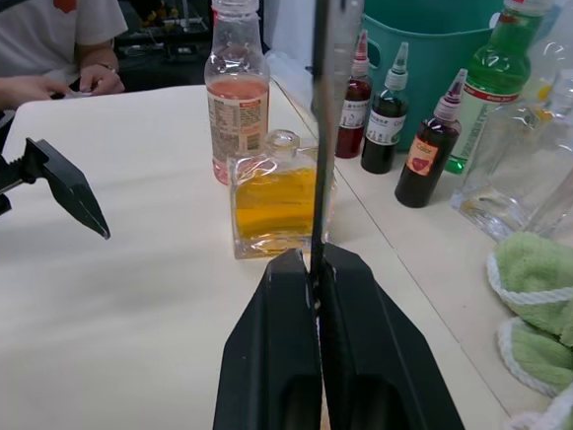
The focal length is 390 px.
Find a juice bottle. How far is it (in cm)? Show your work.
Location: (237, 70)
Edges: (207, 90), (268, 90)
Span in pixels = 268 − 207 = 61 px
Real span ≈ 5.9 cm
Distance from the camera = focal length × real span / span in pixels = 390 × 5.9 / 61 = 37.7 cm
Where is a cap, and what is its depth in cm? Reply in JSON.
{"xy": [396, 77], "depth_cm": 39.5}
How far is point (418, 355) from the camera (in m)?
0.06
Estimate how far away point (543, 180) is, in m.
0.35
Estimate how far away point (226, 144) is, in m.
0.40
